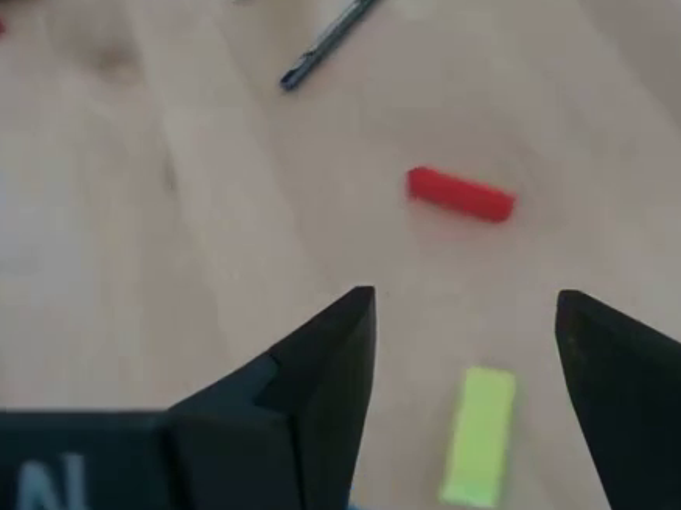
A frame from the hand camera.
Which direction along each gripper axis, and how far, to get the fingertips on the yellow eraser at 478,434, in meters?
right 0.013 m, down 0.084 m, forward 0.058 m
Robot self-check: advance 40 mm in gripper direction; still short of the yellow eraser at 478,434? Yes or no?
yes
